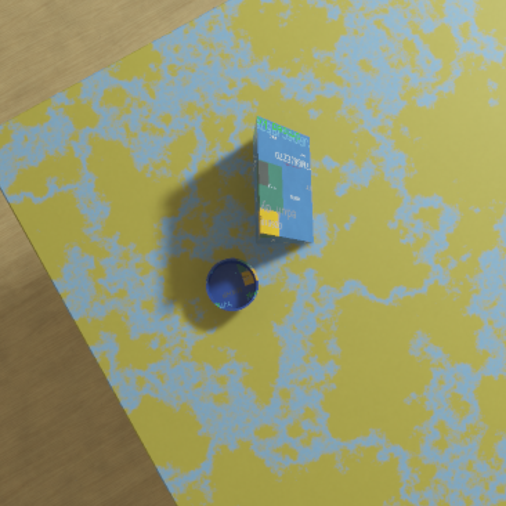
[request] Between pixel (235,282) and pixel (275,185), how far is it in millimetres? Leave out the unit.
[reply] 119
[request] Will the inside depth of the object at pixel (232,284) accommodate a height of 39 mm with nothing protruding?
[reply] no
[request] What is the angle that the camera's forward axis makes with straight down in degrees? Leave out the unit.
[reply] 7
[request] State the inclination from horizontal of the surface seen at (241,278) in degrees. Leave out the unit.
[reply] 1
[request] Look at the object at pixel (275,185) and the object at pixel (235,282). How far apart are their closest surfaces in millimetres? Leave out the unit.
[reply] 26
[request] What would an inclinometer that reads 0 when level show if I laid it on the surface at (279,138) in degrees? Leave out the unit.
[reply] 54
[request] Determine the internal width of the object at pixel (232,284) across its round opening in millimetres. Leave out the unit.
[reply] 52
